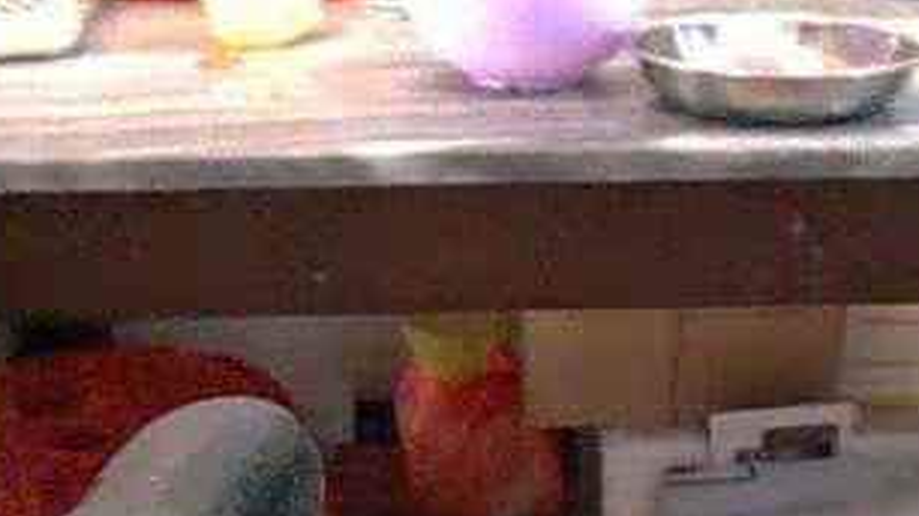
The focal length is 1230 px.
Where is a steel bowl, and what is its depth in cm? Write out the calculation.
Position in the image: (854, 82)
Endpoints: (644, 70), (911, 70)
Size in the image = 911 − 644 = 267 px
True size ≈ 12.8 cm
Distance = focal length × true size / size in the image = 1230 × 12.8 / 267 = 59.0 cm
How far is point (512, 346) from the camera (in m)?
1.192
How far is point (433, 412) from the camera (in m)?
1.191
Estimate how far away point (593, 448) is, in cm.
121.4
